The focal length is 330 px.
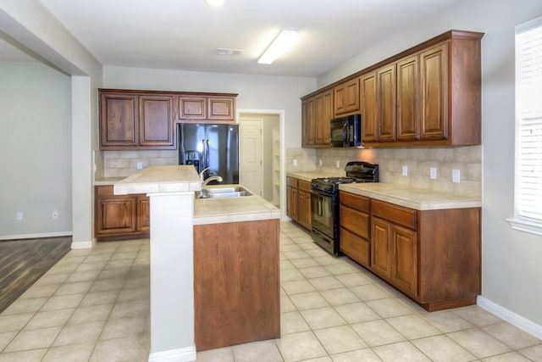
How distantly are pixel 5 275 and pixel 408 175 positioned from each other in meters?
4.52

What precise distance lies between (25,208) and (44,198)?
0.97 feet

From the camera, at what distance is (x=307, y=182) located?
505 centimetres

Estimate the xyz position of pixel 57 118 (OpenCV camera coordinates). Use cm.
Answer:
(-324, -95, 500)

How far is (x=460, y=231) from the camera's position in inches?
107

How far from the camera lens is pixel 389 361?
80.7 inches

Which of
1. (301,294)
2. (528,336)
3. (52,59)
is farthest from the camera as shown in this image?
(52,59)

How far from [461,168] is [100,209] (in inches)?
178

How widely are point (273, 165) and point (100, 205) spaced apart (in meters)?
3.64

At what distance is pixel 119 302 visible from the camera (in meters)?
2.91

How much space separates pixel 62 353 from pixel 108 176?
11.6 ft

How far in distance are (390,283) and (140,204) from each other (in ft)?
11.7

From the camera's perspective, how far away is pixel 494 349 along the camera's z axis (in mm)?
2160

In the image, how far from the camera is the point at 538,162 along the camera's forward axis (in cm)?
231

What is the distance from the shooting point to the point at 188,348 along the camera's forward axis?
2.07m

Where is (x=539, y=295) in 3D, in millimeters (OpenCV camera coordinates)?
(1877, 800, 2312)

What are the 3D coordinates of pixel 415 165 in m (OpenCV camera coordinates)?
(1.55, -0.16, 3.56)

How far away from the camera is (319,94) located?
205 inches

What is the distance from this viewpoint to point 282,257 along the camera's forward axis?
4102 millimetres

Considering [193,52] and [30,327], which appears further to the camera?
[193,52]

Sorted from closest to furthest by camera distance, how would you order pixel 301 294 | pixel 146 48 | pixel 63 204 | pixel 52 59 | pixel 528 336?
pixel 528 336
pixel 301 294
pixel 52 59
pixel 146 48
pixel 63 204

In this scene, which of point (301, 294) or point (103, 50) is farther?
point (103, 50)
